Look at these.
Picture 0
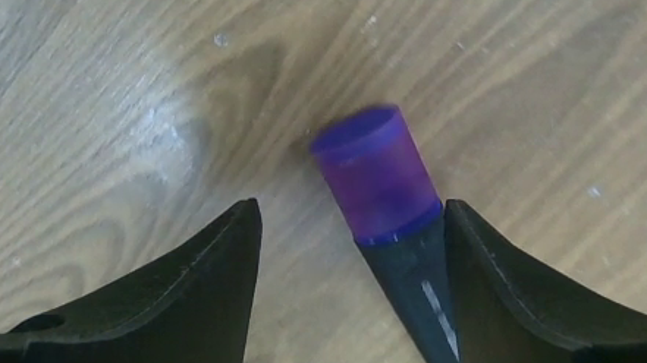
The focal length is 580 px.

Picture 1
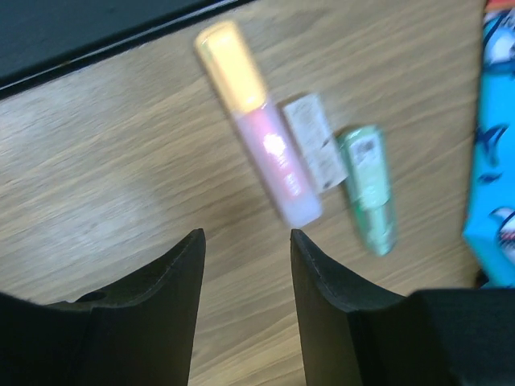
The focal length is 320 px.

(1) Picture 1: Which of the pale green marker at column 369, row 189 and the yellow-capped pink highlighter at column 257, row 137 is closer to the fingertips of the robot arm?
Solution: Should be the yellow-capped pink highlighter.
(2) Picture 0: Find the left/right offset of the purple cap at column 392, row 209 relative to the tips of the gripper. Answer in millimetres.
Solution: About 11 millimetres to the right, I think.
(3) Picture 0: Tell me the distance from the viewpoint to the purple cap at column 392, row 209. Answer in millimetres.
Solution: Roughly 156 millimetres.
